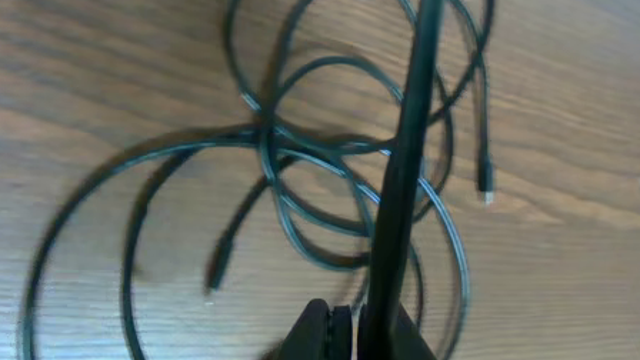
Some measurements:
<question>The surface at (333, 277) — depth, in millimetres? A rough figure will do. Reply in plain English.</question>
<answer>Looks like 265 millimeters.</answer>
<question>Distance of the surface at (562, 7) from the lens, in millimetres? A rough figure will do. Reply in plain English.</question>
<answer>Roughly 358 millimeters.</answer>
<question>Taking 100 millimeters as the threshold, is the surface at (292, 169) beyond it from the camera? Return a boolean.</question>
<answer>true</answer>
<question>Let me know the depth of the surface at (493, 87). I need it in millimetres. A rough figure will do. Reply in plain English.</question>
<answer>Roughly 322 millimeters.</answer>
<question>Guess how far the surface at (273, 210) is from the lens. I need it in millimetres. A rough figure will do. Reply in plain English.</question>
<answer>The surface at (273, 210) sits about 253 millimeters away.</answer>
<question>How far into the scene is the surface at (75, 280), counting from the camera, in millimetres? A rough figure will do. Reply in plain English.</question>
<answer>The surface at (75, 280) sits about 215 millimeters away.</answer>
